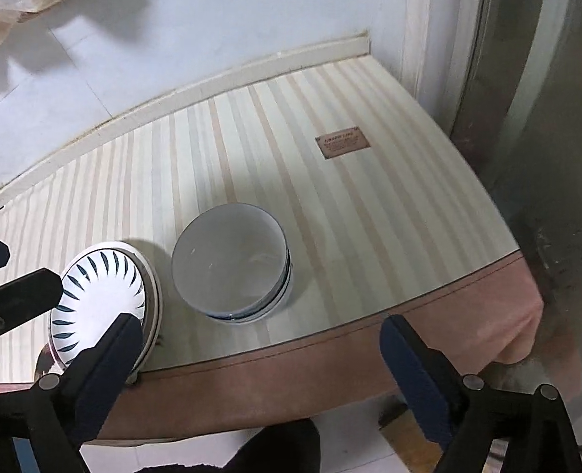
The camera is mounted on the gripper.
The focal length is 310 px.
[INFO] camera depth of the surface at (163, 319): 14.3 inches
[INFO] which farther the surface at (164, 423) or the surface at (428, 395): The surface at (164, 423)
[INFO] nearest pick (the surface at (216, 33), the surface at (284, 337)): The surface at (284, 337)
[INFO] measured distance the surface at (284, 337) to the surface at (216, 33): 19.4 inches
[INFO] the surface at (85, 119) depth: 19.3 inches
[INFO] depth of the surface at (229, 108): 20.6 inches
